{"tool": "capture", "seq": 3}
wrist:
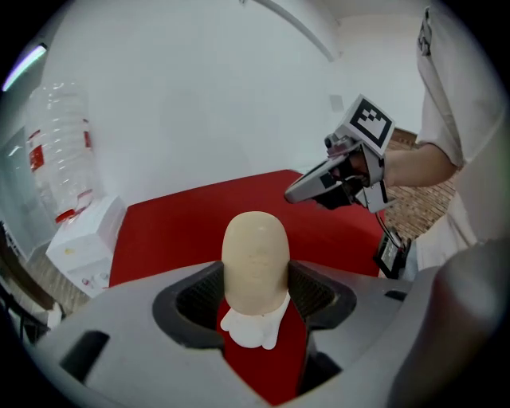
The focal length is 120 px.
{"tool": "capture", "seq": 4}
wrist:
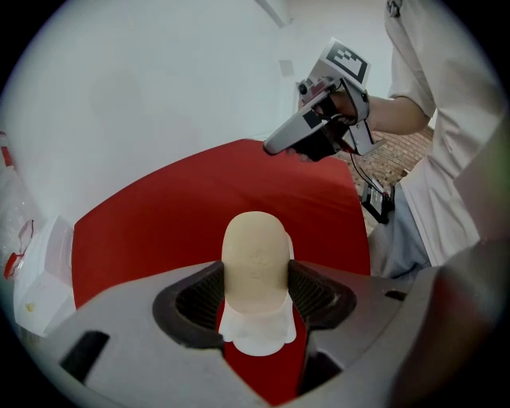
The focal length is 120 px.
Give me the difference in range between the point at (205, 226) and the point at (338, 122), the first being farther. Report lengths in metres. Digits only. 0.105
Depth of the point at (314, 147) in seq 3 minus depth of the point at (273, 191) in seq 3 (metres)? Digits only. 0.544
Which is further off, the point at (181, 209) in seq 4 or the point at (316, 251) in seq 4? point at (181, 209) in seq 4
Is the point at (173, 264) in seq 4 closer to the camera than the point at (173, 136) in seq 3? Yes
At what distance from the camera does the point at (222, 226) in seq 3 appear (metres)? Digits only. 0.378
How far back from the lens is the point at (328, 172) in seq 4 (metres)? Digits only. 0.439
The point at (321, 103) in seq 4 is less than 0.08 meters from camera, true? No
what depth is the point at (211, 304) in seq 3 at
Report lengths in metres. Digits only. 0.069
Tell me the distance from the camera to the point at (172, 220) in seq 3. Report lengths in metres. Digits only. 0.381
